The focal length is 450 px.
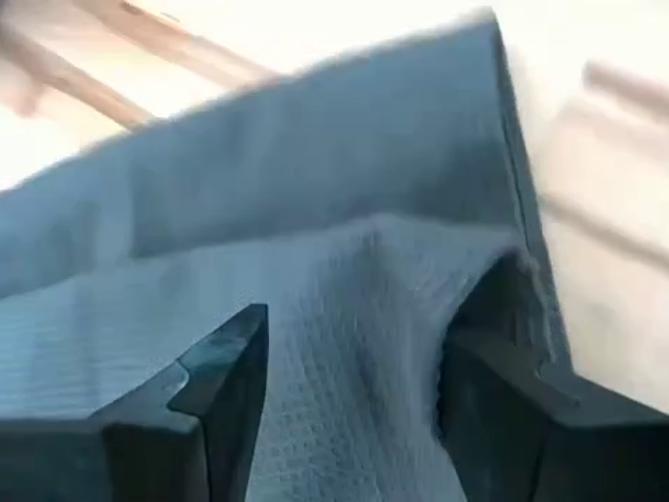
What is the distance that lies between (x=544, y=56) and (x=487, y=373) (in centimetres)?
12.1

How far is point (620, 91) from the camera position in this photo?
0.144 meters

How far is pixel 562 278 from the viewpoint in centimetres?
14.4

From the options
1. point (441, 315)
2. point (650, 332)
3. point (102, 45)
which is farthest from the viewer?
point (102, 45)

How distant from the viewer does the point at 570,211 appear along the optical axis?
14.5cm

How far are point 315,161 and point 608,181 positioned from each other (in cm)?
9.8

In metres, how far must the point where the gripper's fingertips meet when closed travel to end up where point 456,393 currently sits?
0.031

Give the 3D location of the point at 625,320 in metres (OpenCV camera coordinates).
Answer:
(0.084, 0.020, 0.137)

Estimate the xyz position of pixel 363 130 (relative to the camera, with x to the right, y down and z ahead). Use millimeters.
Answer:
(10, -45, 170)

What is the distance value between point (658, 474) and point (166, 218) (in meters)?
0.193

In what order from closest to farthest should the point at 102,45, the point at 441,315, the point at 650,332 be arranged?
the point at 441,315, the point at 650,332, the point at 102,45

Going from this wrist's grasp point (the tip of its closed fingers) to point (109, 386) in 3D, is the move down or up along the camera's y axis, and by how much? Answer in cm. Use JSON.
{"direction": "down", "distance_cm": 3.5}

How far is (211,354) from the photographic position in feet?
0.248

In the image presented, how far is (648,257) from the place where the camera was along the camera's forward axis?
13.6 centimetres

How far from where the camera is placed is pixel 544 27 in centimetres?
15.4

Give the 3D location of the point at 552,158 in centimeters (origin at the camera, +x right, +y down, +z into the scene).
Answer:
(6.9, -2.9, 14.8)

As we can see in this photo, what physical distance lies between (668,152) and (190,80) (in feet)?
0.621

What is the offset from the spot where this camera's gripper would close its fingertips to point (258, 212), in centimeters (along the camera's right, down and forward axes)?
(-3.4, -3.5, 7.7)

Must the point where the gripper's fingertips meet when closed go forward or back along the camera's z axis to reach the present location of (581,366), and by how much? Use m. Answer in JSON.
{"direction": "forward", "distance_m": 0.030}

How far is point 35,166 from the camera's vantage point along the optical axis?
252mm

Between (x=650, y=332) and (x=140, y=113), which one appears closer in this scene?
(x=650, y=332)

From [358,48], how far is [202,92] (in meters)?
0.077

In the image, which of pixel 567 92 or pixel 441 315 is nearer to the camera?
pixel 441 315

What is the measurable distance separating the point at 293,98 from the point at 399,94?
1.76 inches

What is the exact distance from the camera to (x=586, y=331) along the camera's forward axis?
14.0 cm

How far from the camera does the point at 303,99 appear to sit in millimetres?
182

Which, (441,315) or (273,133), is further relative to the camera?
(273,133)
